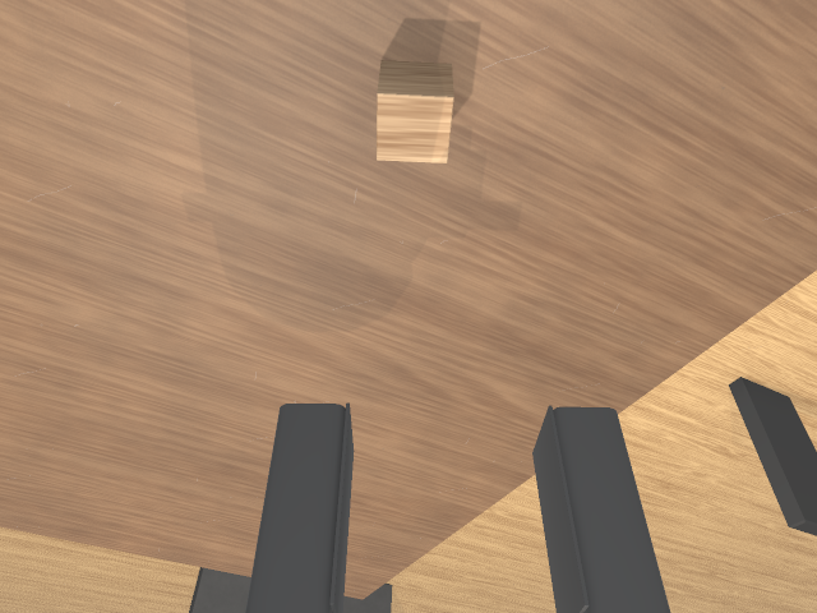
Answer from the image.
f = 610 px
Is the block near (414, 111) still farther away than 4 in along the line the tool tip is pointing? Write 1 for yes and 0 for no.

1

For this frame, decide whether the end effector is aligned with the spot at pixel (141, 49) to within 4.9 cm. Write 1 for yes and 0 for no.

0

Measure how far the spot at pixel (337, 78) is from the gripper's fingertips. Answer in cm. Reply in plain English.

Straight-line range from the fingertips to the spot at pixel (337, 78): 16.9 cm.

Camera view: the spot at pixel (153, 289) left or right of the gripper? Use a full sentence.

For alignment with the spot at pixel (153, 289), the direction of travel is left.

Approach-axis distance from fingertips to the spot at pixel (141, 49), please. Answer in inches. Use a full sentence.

The forward distance from the fingertips along the gripper's pointing direction to the spot at pixel (141, 49) is 6.6 in.

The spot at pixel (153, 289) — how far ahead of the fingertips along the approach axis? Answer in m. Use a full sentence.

Looking down the gripper's axis, the fingertips are behind the spot at pixel (153, 289) by 0.164 m.

